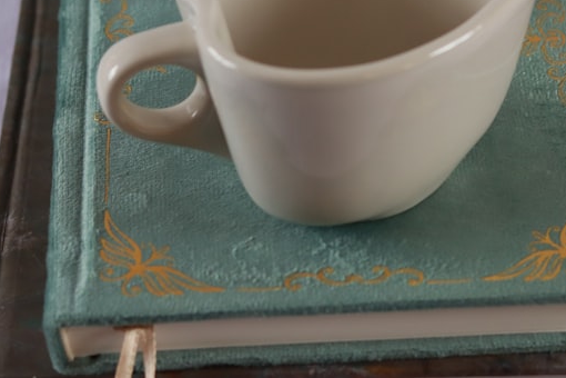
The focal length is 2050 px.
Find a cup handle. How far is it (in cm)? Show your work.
Location: (160, 120)
Edges: (119, 40), (222, 156)
Size in the image = √((222 − 119)² + (156 − 40)²) = 155 px
Physical size ≈ 4.0 cm
Depth = focal length × physical size / size in the image = 2050 × 4.0 / 155 = 52.9 cm
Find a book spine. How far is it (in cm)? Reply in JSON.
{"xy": [70, 105], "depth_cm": 59.9}
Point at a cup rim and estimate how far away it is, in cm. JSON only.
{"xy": [377, 67], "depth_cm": 49.6}
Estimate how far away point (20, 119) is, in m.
0.619
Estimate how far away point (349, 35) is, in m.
0.578
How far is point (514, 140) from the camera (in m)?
0.577
